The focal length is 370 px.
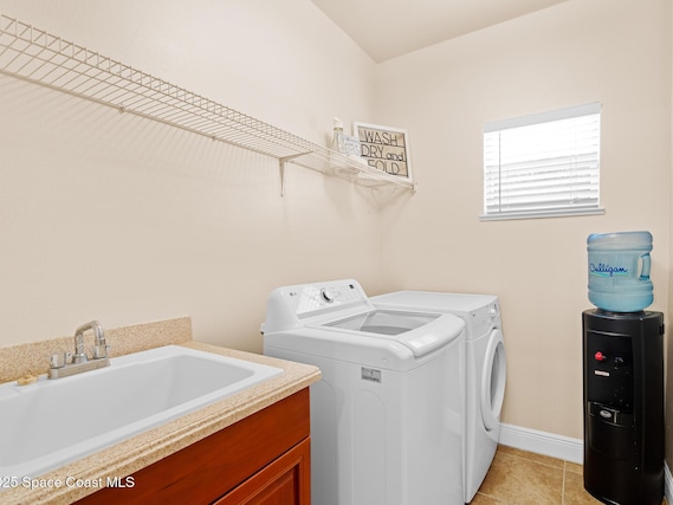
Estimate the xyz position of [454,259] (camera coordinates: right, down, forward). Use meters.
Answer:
(0.80, 0.05, 2.46)

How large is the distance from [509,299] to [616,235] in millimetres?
675

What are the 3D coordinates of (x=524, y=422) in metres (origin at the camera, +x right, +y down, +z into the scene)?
(1.16, 1.05, 2.24)

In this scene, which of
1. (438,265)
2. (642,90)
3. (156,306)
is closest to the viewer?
(156,306)

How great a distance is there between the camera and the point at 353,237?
2497mm

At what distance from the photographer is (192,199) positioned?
1505 mm

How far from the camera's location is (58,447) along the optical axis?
0.94 m

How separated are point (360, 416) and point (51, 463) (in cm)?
87

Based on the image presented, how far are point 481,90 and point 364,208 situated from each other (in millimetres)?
1074

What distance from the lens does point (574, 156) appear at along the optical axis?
2102mm

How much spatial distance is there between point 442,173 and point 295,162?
107 cm

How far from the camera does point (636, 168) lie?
6.26ft

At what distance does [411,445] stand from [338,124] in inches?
64.4

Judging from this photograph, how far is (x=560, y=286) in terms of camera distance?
210 centimetres

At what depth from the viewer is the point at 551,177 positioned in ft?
7.15

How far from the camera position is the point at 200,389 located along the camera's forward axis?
1.18 meters

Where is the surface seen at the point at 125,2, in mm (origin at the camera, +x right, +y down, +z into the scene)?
(-706, -841, 1283)

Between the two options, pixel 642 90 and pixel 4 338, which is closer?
pixel 4 338

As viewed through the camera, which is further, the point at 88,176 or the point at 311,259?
the point at 311,259

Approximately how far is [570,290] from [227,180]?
1.94 metres

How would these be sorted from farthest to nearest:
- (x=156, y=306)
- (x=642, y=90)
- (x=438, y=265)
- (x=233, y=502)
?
(x=438, y=265)
(x=642, y=90)
(x=156, y=306)
(x=233, y=502)

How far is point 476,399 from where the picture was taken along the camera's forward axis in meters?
1.74
